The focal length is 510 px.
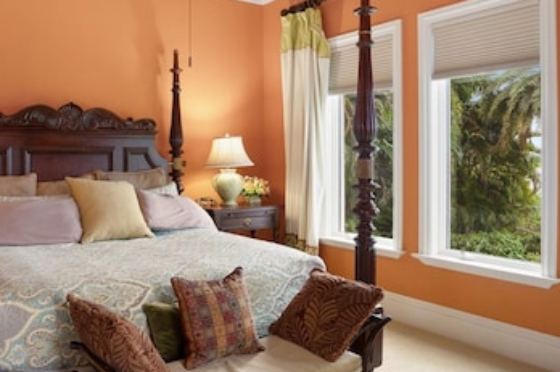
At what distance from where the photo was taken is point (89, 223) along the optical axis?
3147 mm

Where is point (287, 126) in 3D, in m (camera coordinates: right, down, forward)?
(0.04, -0.58, 5.08)

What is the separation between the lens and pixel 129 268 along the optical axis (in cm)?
241

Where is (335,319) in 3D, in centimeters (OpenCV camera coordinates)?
(23, 59, 237)

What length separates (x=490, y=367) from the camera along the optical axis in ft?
11.5

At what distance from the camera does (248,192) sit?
4974 mm

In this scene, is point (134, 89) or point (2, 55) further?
point (134, 89)

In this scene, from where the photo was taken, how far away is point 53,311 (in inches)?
77.6

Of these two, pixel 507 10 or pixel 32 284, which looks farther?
pixel 507 10

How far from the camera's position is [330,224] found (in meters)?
4.94

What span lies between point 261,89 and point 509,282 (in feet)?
9.85

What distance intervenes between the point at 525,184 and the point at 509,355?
3.67 feet

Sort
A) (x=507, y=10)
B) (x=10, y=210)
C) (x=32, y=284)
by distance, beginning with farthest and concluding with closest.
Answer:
(x=507, y=10)
(x=10, y=210)
(x=32, y=284)

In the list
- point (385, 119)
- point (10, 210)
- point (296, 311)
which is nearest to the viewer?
point (296, 311)

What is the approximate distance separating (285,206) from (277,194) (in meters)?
0.35

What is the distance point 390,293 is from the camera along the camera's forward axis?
4400 mm

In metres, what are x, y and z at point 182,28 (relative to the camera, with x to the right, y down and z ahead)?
(-0.96, -1.54, 4.88)

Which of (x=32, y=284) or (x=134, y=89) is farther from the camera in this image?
(x=134, y=89)

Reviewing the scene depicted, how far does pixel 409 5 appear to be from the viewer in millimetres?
4175

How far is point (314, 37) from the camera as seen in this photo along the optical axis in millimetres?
4743

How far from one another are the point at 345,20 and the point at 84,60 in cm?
232

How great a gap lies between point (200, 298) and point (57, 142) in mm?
2468

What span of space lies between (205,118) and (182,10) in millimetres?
1072
